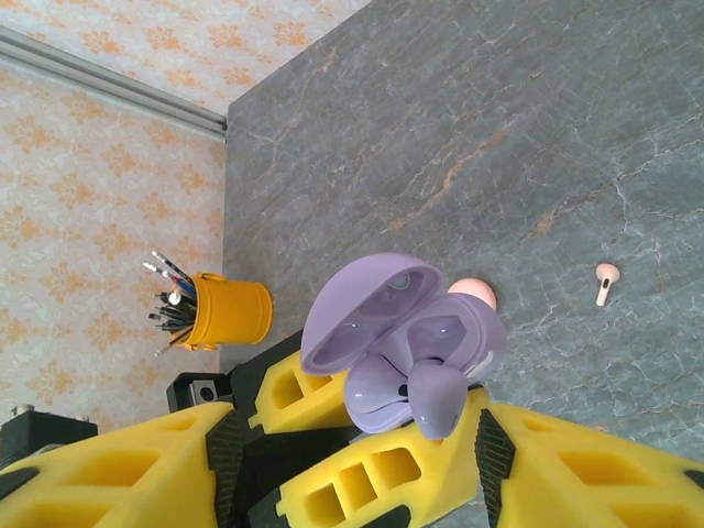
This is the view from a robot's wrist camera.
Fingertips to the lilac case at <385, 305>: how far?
about 3.2 cm
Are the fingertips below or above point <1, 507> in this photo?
above
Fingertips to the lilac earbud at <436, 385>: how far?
about 1.9 cm
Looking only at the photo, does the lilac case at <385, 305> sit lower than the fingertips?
no
